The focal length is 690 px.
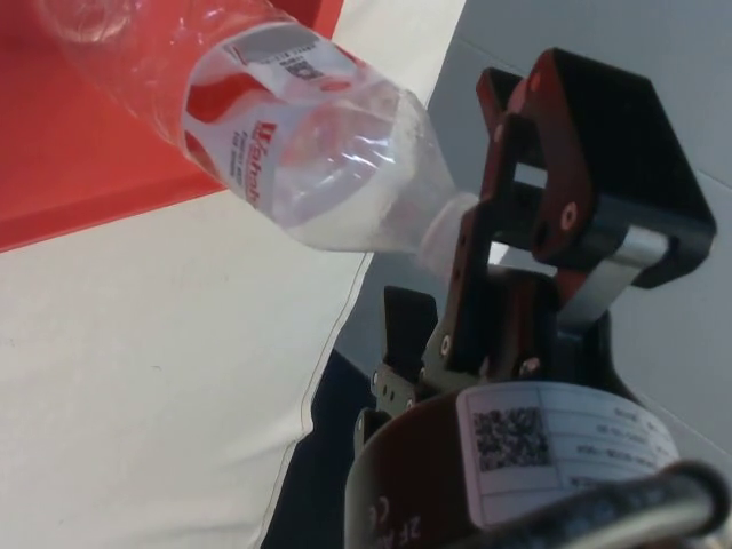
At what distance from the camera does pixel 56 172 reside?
367 mm

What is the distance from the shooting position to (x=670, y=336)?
1.15 m

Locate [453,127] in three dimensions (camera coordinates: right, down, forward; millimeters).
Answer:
(152, -284, 1242)

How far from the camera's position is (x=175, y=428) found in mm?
643

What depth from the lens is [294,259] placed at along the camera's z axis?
62.9cm

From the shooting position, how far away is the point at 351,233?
0.792 ft

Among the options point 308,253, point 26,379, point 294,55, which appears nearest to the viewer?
point 294,55

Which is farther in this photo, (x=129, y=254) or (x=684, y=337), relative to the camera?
(x=684, y=337)

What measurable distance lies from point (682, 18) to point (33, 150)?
90.5cm

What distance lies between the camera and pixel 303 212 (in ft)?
0.78

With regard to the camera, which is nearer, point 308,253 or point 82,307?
point 82,307

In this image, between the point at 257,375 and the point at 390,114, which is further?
the point at 257,375

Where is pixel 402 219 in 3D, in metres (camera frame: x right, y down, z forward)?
(0.011, -0.023, 0.231)

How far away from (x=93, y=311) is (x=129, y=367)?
3.25 inches

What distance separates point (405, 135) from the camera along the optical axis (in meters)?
0.23

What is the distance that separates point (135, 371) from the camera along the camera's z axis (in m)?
0.54

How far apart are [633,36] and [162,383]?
2.705 feet

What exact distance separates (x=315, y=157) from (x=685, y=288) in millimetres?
1014

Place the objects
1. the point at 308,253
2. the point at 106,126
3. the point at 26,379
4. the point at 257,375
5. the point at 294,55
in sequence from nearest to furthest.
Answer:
the point at 294,55 → the point at 106,126 → the point at 26,379 → the point at 308,253 → the point at 257,375

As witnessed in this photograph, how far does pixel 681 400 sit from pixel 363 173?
1.11 meters

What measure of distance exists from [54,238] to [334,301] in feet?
1.27

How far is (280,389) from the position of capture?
0.78 metres

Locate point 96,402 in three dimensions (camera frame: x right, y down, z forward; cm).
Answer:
(-20.2, 8.6, 52.1)
